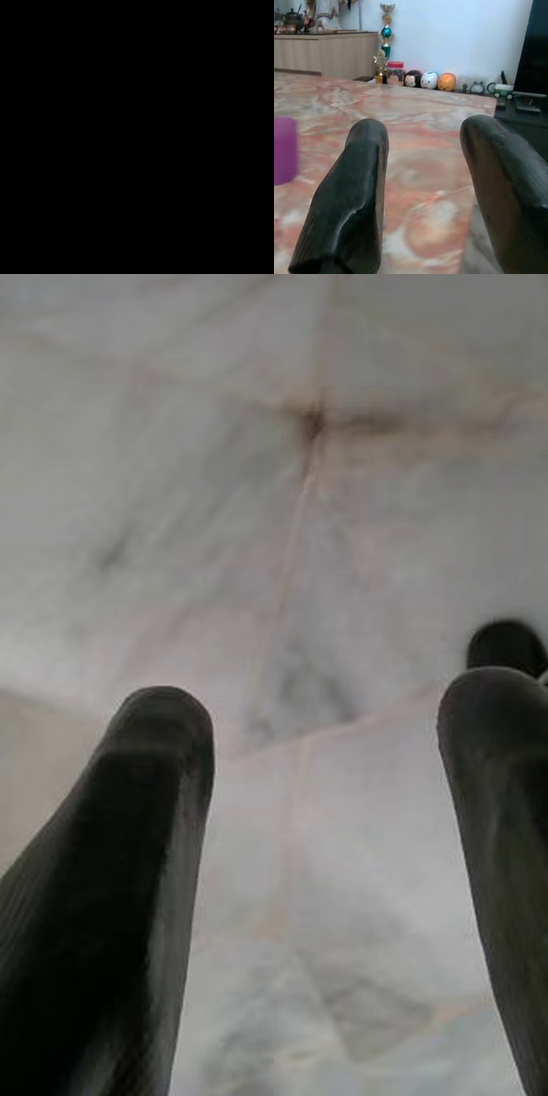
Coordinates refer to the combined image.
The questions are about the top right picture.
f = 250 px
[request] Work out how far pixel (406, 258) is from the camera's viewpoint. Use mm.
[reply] 257 mm
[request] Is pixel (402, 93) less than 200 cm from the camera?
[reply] Yes
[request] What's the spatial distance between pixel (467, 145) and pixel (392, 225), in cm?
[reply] 22.4 cm
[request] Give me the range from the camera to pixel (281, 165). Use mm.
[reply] 331 mm
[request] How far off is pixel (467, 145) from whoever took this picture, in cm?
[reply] 10.0 cm
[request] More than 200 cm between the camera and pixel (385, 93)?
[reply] No
